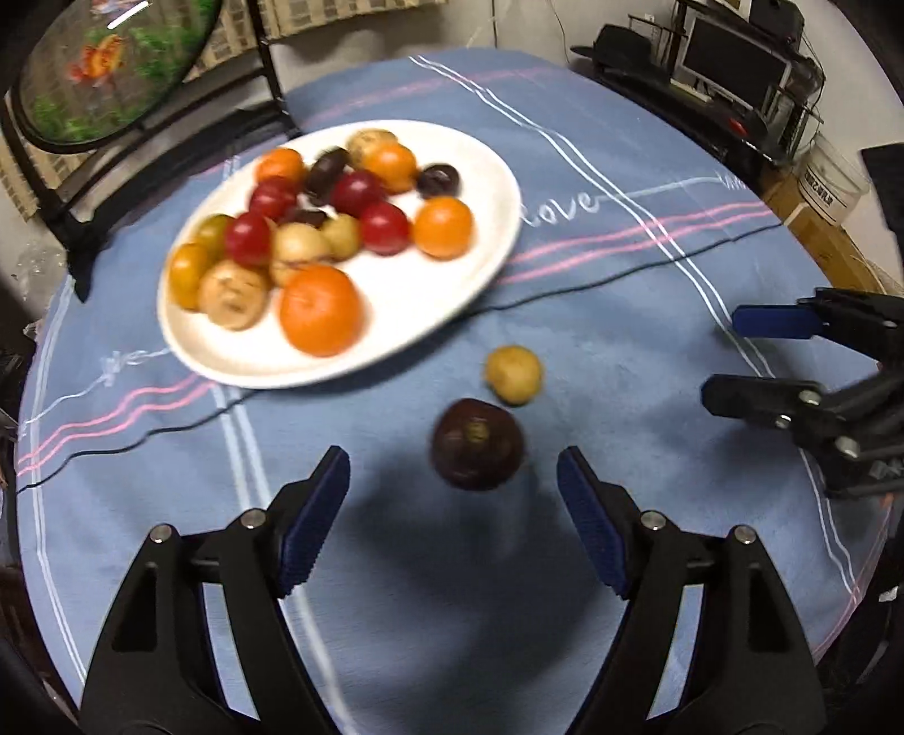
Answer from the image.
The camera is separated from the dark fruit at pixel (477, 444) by 14.1cm.
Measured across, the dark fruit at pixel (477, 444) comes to 4.0cm.
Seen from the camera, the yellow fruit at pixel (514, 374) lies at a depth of 15.4cm.
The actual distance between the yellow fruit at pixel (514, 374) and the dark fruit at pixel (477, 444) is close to 3.6cm.
